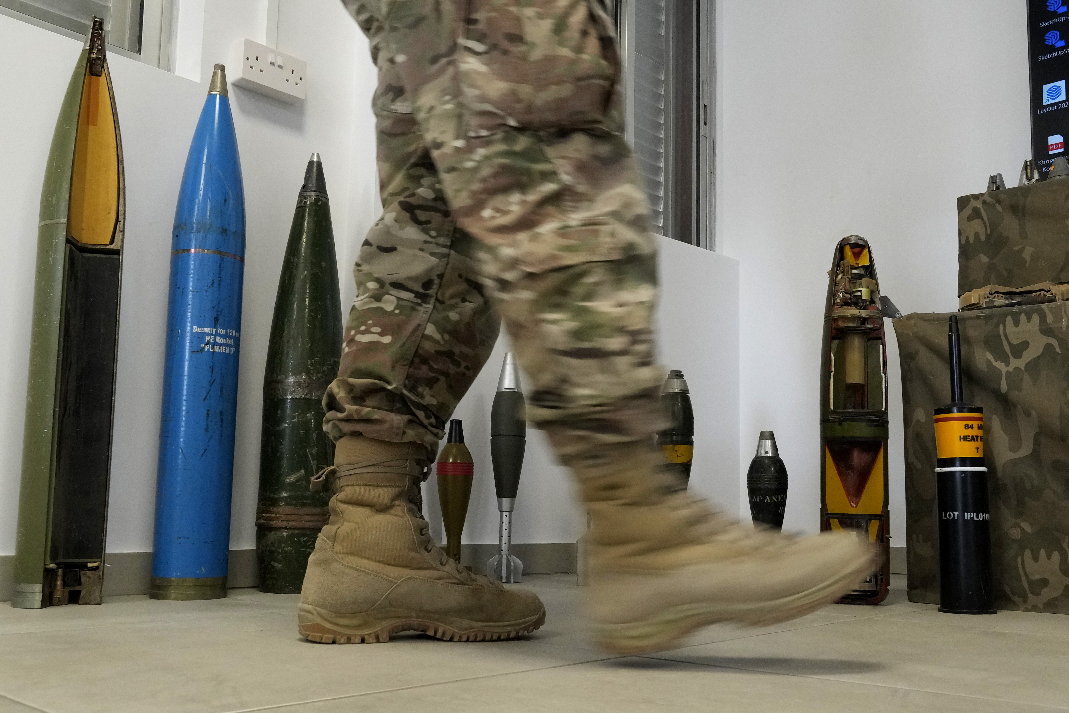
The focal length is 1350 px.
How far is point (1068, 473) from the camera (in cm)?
227.4
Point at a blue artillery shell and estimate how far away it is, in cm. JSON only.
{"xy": [203, 360], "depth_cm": 230.6}
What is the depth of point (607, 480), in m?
1.514
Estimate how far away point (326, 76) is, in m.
2.744
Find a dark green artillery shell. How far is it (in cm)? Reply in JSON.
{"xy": [298, 395], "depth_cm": 239.1}
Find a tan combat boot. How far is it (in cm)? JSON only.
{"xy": [695, 559], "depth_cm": 150.0}
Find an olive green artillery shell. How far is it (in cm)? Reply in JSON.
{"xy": [50, 343], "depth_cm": 211.2}
